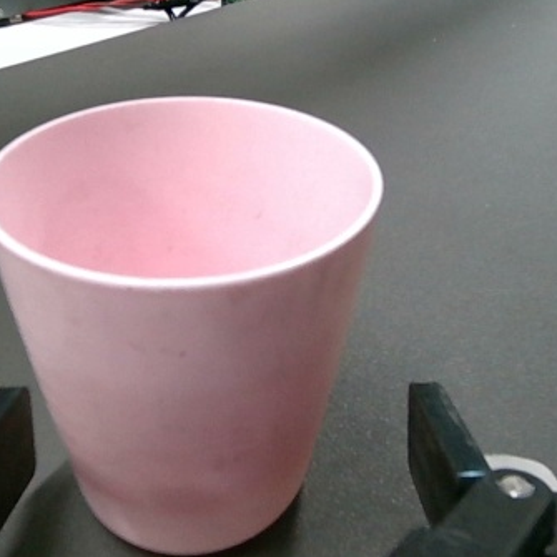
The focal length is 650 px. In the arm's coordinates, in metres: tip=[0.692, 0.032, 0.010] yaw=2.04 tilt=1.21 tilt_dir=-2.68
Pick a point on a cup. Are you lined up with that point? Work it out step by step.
Cup: at (180, 240)
Going straight down, the gripper lands at: (224, 445)
Error right in the picture ≈ -0.011 m
Error up in the picture ≈ 0.019 m
Picture right, in the arm's axes = (cos(yaw), sin(yaw)) = (cos(2.04), sin(2.04)) = (-0.452, 0.892)
Picture up, in the arm's axes = (-sin(yaw), cos(yaw)) = (-0.892, -0.452)
Move = error right · picture right + error up · picture up = -0.011 · (-0.452, 0.892) + 0.019 · (-0.892, -0.452) = (-0.012, -0.018) m
Target = tip + move = (0.692, 0.032) + (-0.012, -0.018) = (0.680, 0.014) m
Length of the move = √((-0.012)² + (-0.018)²) = 0.022 m
Lined up (within 0.02 m)? 0.022 ≥ 0.02, so no
